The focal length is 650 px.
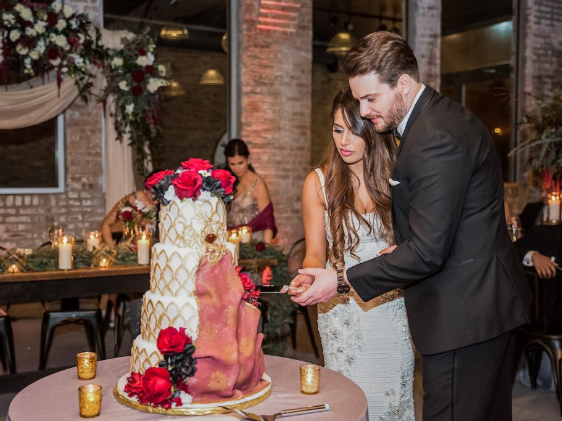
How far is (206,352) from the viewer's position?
6.08 feet

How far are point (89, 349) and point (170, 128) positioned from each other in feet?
13.2

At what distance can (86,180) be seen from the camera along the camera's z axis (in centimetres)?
728

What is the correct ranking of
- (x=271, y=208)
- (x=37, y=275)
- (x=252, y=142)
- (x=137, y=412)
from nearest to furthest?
(x=137, y=412), (x=37, y=275), (x=271, y=208), (x=252, y=142)

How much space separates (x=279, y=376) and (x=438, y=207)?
0.81m

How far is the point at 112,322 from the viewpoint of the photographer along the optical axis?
7.19 m

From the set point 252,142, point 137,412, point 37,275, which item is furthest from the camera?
point 252,142

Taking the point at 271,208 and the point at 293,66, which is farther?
the point at 293,66

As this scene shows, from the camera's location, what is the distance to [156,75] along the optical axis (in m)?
6.81

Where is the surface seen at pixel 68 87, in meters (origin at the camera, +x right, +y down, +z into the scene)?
(-2.24, -1.30, 6.84)

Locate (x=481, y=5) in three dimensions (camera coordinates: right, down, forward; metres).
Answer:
(2.95, -3.02, 9.48)

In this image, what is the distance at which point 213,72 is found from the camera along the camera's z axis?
8.15 m

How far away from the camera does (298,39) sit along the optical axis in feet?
26.0

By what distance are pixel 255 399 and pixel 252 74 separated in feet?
20.2

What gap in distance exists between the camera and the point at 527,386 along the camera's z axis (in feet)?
16.6

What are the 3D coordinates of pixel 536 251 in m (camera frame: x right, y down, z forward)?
(1.95, 0.31, 4.91)

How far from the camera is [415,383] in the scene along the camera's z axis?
16.7 ft

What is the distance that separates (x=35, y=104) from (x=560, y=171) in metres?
5.58

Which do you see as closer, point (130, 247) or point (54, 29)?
point (130, 247)

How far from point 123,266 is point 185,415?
9.29 feet

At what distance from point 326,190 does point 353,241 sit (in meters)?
0.27

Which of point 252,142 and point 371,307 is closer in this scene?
point 371,307

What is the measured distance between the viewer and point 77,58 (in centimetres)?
664
